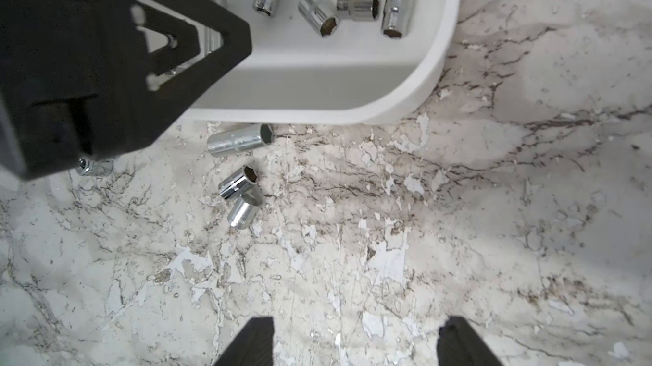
Question: If I wanted my jaws lined up with the tube socket at (241, 138), how far would I slide sideways? Report lengths in centimeters. Count right as positive.
Answer: -7.6

Question: How far does the arm still need to advance before the fingertips are even with the tube socket at (241, 138)? Report lengths in centimeters.
Answer: 14.6

